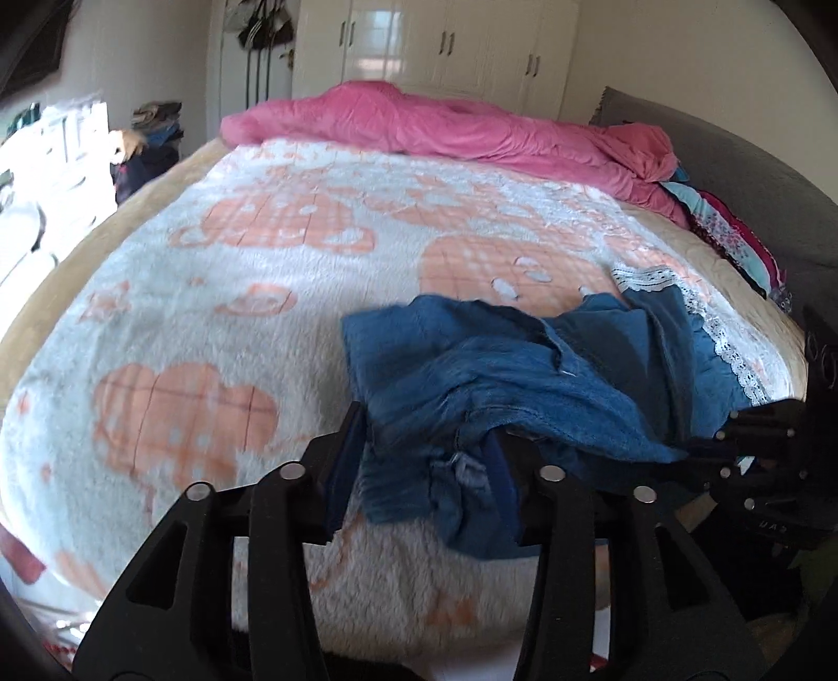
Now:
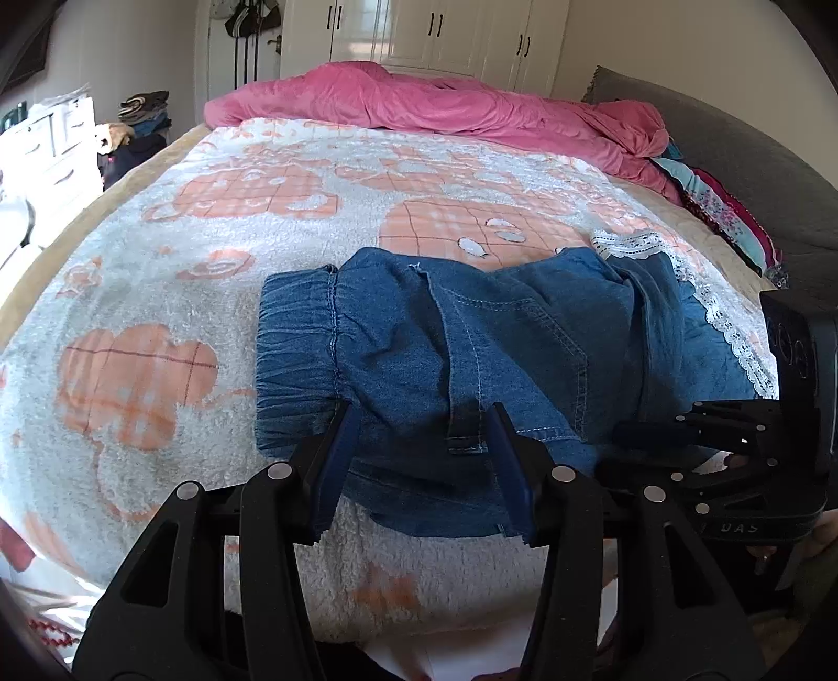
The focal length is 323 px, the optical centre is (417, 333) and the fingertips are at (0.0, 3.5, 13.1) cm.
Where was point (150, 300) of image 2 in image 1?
[191, 335]
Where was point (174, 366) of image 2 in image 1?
[229, 410]
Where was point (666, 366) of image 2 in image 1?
[683, 401]
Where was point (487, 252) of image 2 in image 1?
[519, 294]
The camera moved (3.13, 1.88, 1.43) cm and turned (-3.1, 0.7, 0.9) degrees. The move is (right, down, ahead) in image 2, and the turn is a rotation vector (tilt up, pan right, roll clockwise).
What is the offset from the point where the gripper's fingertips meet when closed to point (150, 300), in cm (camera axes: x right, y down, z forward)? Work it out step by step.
Same point in image 1: (191, 335)
Lens distortion: too large to triangulate
Estimated depth: about 18.1 cm
Right of the camera: about -20.3 cm
Down from the camera: about -2.5 cm
Offset = (right, down, depth) - fingertips = (-20.3, -2.5, 18.1) - (0.0, 3.5, 13.1) = (-20.3, -6.0, 5.0) cm
Between the fingers? no
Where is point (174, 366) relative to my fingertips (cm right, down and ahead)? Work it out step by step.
Same point in image 1: (229, 410)
Lens distortion: too large to triangulate
Estimated depth: about 15.0 cm
Right of the camera: about -14.3 cm
Down from the camera: about 1.9 cm
Offset = (right, down, depth) - fingertips = (-14.3, 1.9, 15.0) - (0.0, 3.5, 13.1) = (-14.3, -1.6, 1.9) cm
Between the fingers? no
